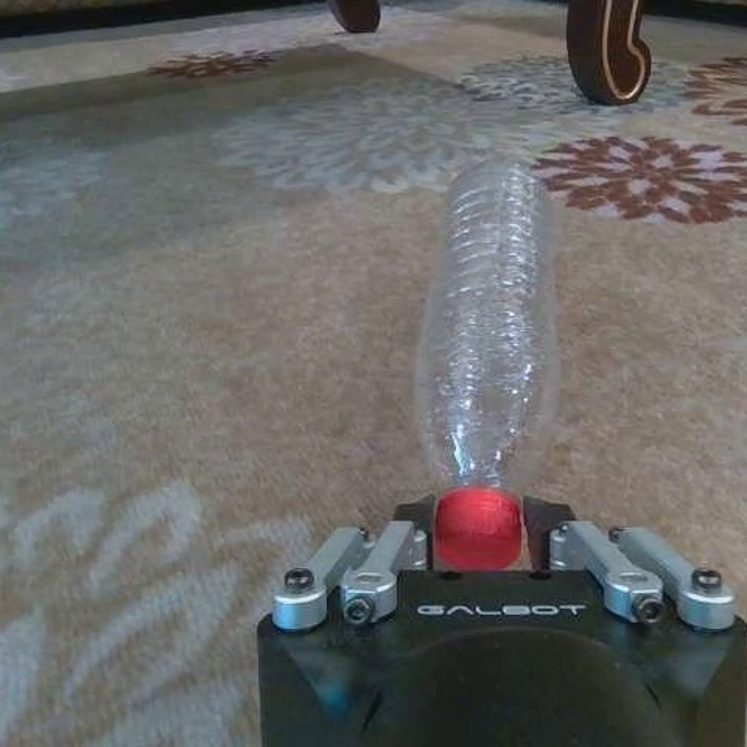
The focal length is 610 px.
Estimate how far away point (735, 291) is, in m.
0.381
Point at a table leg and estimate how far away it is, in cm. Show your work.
Pixel: (609, 47)
Endpoints: (567, 52), (649, 52)
Size in the image = 649 - 567 = 82 px
True size ≈ 10.0 cm
Distance = focal length × true size / size in the image = 610 × 10.0 / 82 = 74.4 cm
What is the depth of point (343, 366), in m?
0.333
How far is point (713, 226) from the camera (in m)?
0.455
